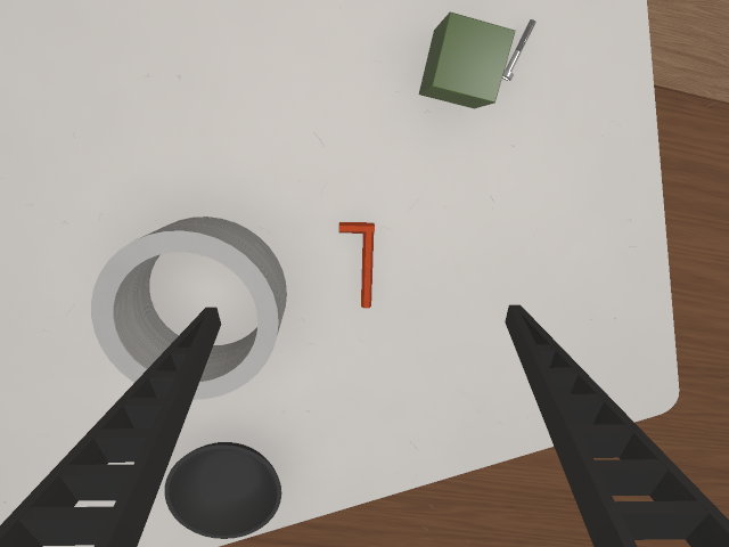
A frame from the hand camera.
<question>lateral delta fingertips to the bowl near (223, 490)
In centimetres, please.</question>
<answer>Left: 10.3 cm</answer>
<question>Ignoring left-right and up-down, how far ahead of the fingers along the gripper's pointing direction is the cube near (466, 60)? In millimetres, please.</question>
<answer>About 118 mm</answer>
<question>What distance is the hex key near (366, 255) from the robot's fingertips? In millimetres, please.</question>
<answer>About 115 mm</answer>
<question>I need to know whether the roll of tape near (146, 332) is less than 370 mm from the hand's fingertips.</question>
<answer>Yes</answer>
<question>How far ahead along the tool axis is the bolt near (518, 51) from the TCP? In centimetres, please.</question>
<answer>About 15.1 cm</answer>
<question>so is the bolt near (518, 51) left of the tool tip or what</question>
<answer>No</answer>
